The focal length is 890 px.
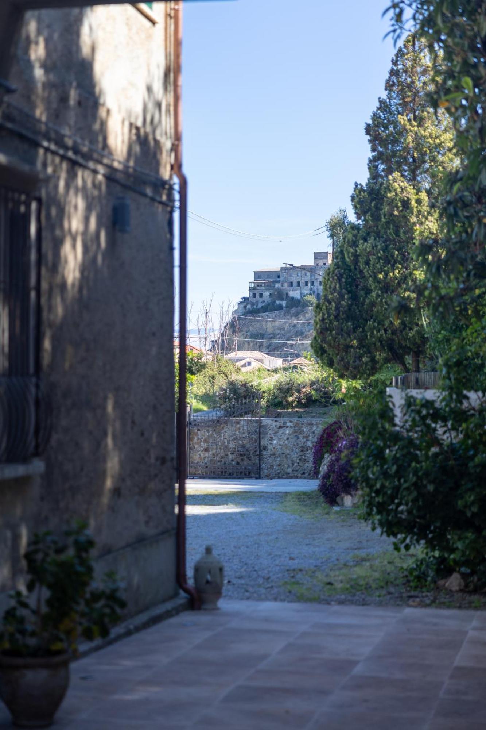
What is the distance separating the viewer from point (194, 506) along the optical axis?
59.8 feet

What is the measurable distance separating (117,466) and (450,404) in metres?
3.71

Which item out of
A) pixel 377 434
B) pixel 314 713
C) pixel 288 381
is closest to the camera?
pixel 314 713

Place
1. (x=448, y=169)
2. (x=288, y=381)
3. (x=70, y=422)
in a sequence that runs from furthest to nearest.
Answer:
(x=288, y=381) > (x=448, y=169) > (x=70, y=422)

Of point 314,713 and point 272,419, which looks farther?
point 272,419

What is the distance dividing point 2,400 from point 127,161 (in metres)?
2.67

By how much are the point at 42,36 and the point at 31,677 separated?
3.83 metres

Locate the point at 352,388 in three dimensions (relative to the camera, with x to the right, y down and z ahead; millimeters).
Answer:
(3216, 700, 26078)

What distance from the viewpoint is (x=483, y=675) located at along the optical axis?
5660 mm

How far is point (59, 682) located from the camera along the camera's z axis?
451cm

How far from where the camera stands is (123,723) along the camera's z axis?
4625mm

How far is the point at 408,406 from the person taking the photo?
8961mm

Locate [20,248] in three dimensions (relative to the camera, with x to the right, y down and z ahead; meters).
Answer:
(-1.32, -0.69, 5.29)

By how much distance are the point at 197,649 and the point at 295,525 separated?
8.76m

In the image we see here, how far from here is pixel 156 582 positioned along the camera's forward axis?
289 inches

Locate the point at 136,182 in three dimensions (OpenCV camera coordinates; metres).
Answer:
(-0.84, -1.45, 7.07)

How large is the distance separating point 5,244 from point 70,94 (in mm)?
1437

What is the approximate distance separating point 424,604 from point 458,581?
696 mm

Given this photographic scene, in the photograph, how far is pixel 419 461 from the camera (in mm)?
8633

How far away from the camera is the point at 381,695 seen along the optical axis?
522cm

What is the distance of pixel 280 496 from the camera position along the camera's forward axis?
65.8ft

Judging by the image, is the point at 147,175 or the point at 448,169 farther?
the point at 448,169
